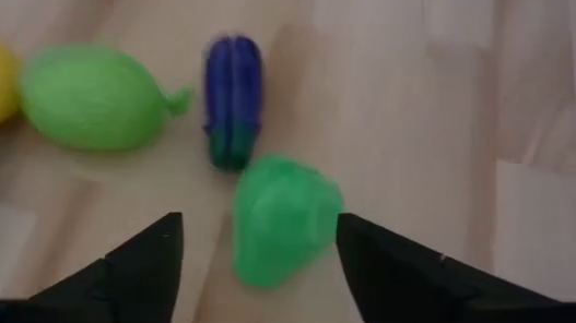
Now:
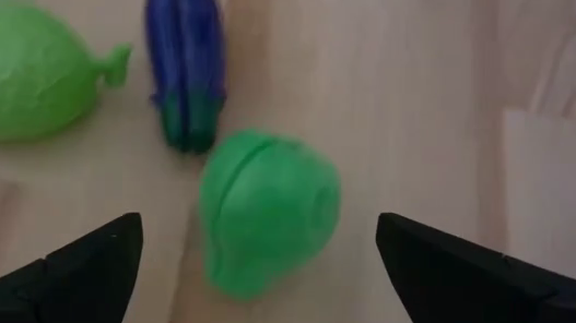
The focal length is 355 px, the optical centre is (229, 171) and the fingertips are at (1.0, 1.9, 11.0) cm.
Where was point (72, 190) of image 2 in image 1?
[137, 191]
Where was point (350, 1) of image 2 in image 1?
[371, 61]
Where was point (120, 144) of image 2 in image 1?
[176, 160]
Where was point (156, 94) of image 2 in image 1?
[207, 124]
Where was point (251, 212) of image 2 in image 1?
[270, 221]
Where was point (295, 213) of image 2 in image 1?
[303, 223]
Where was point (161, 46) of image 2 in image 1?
[215, 89]
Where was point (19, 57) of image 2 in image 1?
[111, 93]
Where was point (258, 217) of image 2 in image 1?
[275, 222]
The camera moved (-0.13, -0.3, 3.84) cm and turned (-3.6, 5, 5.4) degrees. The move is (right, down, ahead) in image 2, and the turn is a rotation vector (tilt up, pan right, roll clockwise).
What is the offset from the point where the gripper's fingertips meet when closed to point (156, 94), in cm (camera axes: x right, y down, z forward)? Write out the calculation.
Match in image 1: (207, 124)
Lens distortion: small
Without the rotation = (207, 124) rotated by (3.6, -5, -5.4) degrees = (170, 104)
Parallax in x = 170 - 156 = 14 px
Pixels from centre = 170 - 229 = -59 px
Depth = (focal length * move right - pixels from centre * move ahead) / parallax = (355 * (-0.13) - (-59) * 3.84) / 14 = (-46.15 - (-226.56)) / 14 = 180.41 / 14 = 12.9 cm
Right of the camera = (x - centre x) * depth / focal length = (156 - 229) * 12.9 / 355 = -2.7 cm
Down from the camera = (y - centre y) * depth / focal length = (94 - 171) * 12.9 / 355 = -2.8 cm
From the fingertips = (right, down, depth) - fingertips = (-2.7, -2.8, 12.9) - (1.0, 1.9, 11.0) = (-3.7, -4.7, 1.9) cm
Between the fingers? no
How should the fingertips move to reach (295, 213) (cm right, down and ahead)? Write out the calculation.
Match in image 1: (303, 223)
Lens distortion: small
Without the rotation = (303, 223) rotated by (3.6, -5, -5.4) degrees = (274, 194)
Parallax in x = 274 - 295 = -21 px
Pixels from centre = 274 - 229 = 45 px
Depth = (focal length * move right - pixels from centre * move ahead) / parallax = (355 * (-0.13) - 45 * 3.84) / (-21) = (-46.15 - 172.8) / (-21) = -218.95 / (-21) = 10.4 cm
Right of the camera = (x - centre x) * depth / focal length = (295 - 229) * 10.4 / 355 = 1.9 cm
Down from the camera = (y - centre y) * depth / focal length = (213 - 171) * 10.4 / 355 = 1.2 cm
From the fingertips = (right, down, depth) - fingertips = (1.9, 1.2, 10.4) - (1.0, 1.9, 11.0) = (0.9, -0.7, -0.6) cm
Between the fingers? yes
